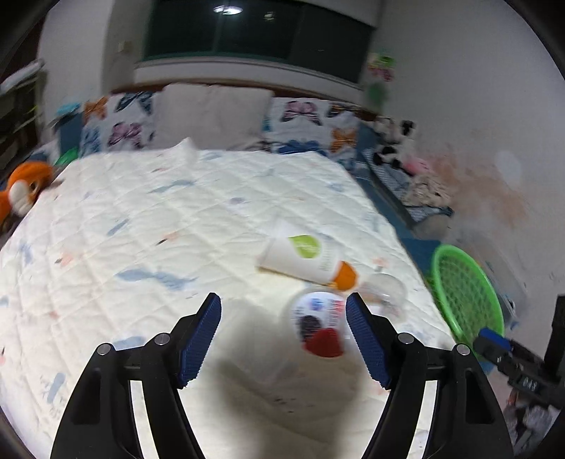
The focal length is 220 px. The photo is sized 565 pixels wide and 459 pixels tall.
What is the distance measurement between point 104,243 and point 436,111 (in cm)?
159.5

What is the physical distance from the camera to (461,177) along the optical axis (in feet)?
2.75

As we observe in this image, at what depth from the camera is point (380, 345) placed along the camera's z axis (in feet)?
0.23

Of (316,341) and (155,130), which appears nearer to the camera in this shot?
(316,341)

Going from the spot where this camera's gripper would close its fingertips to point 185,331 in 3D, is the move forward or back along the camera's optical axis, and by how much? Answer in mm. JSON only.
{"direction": "back", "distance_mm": 50}

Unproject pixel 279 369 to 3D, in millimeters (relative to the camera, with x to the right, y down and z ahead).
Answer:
(-2, 121, 180)

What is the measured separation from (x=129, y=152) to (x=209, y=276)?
0.46 metres

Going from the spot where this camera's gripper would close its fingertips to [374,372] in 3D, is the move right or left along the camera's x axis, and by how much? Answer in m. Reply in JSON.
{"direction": "right", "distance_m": 0.036}

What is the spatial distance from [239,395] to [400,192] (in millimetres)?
1199

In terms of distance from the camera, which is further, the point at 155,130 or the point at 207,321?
the point at 155,130

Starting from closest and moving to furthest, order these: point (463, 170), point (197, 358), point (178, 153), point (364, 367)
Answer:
point (197, 358) → point (364, 367) → point (178, 153) → point (463, 170)

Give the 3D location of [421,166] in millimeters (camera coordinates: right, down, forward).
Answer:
(801, -427, 1011)

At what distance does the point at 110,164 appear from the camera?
38.2 cm

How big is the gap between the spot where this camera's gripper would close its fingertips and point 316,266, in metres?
0.10

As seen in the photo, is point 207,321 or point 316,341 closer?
point 207,321

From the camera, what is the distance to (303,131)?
1042 mm

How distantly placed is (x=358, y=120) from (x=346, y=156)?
0.25 metres

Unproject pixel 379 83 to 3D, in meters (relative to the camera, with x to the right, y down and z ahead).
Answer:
(0.827, -1.331, 1.352)

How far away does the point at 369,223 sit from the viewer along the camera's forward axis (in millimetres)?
387

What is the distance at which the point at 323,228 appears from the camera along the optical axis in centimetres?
34.5

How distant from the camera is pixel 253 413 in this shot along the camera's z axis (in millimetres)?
144

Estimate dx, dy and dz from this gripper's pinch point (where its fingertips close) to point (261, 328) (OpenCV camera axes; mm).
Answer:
(-20, 54, 77)

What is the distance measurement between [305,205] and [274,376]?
28.7 cm

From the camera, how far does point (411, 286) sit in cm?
28.3

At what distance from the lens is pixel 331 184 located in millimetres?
470

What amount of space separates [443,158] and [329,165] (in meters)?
0.94

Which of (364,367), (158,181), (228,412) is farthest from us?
(158,181)
